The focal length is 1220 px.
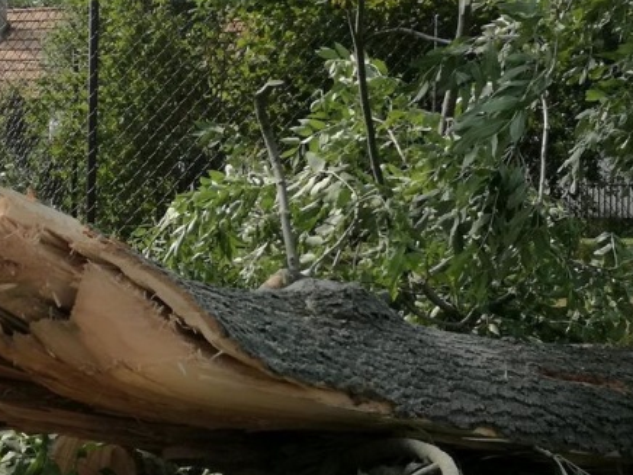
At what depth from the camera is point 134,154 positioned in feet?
23.7

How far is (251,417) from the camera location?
232 centimetres

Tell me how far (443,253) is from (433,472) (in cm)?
142

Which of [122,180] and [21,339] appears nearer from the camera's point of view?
[21,339]

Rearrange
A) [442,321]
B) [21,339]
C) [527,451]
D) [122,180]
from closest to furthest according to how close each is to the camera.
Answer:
[21,339], [527,451], [442,321], [122,180]

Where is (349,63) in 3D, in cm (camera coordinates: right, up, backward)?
(12, 63, -445)

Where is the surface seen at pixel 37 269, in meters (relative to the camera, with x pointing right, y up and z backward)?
(-0.50, -0.06, -2.15)

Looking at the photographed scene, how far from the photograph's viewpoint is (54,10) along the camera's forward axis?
36.2 ft

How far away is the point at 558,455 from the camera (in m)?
2.56

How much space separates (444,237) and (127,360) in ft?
5.15

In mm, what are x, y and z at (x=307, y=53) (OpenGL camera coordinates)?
(-63, 1174, -7840)

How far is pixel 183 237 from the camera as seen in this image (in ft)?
13.7

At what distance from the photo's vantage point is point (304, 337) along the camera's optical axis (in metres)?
2.40

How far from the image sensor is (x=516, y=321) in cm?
397

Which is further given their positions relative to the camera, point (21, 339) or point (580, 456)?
point (580, 456)

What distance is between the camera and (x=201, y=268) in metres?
4.11

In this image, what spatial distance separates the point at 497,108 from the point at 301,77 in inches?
196

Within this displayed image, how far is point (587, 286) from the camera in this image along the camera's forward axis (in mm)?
4149

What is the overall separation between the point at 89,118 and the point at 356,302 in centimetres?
431

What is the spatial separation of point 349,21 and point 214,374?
211 centimetres

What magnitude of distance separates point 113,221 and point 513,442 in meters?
4.86

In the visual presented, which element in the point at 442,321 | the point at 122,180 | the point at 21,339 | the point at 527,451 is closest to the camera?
the point at 21,339

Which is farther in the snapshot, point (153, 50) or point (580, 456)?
point (153, 50)
